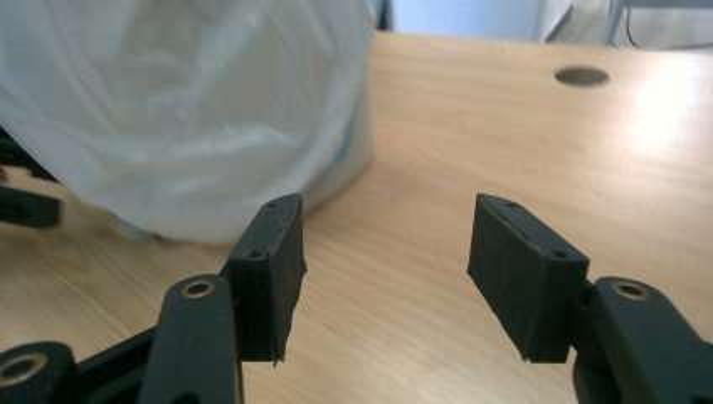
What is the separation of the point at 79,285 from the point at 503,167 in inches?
12.90

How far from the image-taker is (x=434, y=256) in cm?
23.4

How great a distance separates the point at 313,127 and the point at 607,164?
0.22 meters

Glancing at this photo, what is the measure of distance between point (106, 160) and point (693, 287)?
30.9cm

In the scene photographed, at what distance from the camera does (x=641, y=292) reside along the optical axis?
6.6cm

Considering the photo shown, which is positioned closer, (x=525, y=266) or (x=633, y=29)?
(x=525, y=266)

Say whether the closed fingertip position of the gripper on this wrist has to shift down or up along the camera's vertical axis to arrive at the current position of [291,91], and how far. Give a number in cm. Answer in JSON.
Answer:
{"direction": "up", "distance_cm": 6.6}

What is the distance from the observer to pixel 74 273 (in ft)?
0.89

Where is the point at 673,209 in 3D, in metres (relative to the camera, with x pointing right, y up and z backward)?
(0.204, -0.005, -0.233)

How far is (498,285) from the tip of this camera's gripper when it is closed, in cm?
3.8

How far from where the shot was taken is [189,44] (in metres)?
0.17

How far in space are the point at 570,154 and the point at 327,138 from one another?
20.1cm

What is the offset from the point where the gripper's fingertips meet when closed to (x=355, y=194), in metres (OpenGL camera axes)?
(-0.009, 0.012, -0.180)

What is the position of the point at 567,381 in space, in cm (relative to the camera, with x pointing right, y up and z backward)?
(9.9, -8.4, -16.9)

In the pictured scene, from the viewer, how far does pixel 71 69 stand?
151 millimetres

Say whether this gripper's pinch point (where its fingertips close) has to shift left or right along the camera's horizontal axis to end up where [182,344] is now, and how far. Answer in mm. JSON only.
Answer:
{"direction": "left", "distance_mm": 35}

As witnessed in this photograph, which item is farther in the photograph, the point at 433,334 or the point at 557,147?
the point at 557,147

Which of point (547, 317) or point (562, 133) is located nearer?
point (547, 317)

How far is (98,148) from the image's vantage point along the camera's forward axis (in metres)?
0.17

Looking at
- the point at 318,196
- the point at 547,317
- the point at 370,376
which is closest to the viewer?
the point at 547,317

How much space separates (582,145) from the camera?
0.964 feet

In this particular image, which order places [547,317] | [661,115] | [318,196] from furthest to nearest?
[661,115]
[318,196]
[547,317]

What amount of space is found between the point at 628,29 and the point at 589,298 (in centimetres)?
236.9

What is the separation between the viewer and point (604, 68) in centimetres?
38.5

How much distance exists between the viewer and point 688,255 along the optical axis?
0.21 meters

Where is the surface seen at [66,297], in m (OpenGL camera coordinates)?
(-0.202, -0.067, -0.253)

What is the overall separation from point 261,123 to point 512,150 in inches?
8.24
